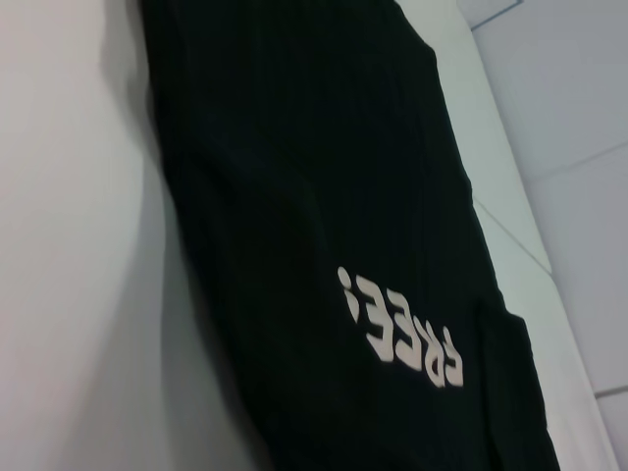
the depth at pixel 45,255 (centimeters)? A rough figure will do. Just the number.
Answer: 20
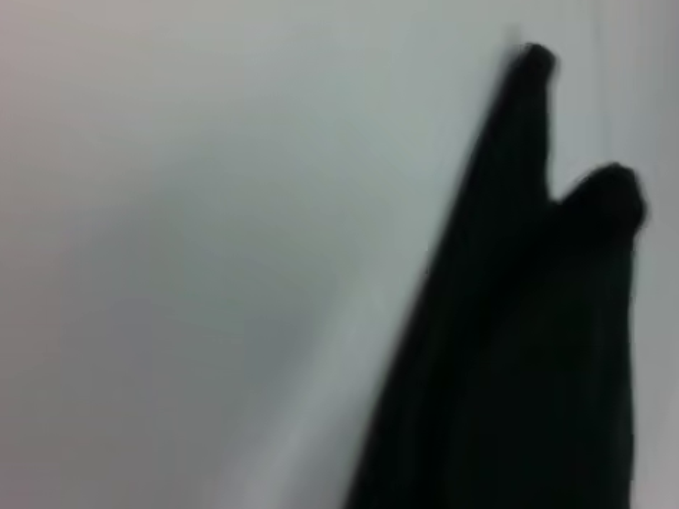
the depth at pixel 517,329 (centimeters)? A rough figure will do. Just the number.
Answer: 26
